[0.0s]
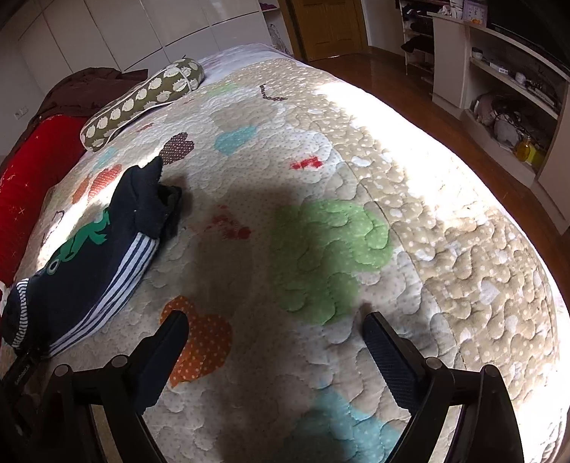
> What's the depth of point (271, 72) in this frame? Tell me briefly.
39.3 centimetres from the camera.
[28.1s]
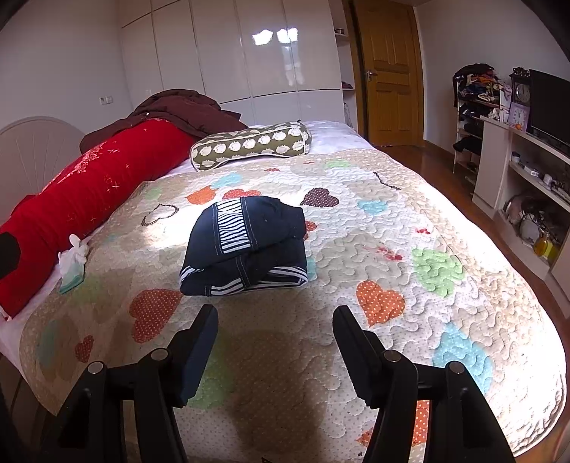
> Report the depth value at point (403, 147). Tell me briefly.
Somewhere near 265.6 centimetres.
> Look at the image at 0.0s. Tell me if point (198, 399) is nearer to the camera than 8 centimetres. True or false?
false
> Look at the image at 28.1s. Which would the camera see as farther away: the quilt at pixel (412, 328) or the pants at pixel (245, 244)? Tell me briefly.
the pants
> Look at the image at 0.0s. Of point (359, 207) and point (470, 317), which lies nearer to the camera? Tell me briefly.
point (470, 317)
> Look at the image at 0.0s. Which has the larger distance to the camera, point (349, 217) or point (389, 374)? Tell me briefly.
Point (349, 217), I'd say.
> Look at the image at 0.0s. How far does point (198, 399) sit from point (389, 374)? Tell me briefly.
Estimated: 10.6 centimetres.
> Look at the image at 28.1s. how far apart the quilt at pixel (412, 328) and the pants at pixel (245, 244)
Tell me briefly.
About 20.9 centimetres apart.
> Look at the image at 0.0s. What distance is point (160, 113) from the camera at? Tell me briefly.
45.0 centimetres or so.
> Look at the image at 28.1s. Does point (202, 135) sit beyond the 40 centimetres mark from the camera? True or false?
true
